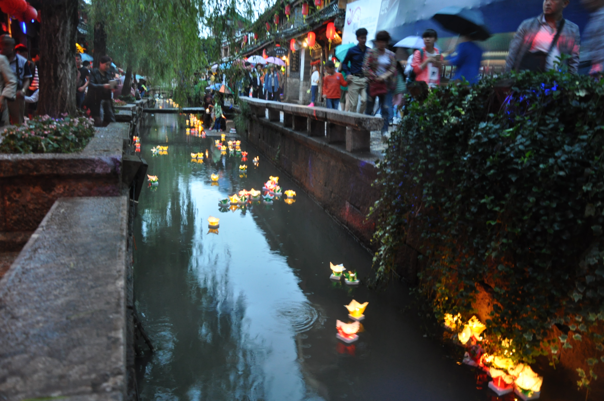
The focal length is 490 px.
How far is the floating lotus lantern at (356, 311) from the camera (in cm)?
381.6
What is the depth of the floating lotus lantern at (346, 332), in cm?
351.2
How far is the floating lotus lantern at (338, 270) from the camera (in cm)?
461.3
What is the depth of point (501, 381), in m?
2.875
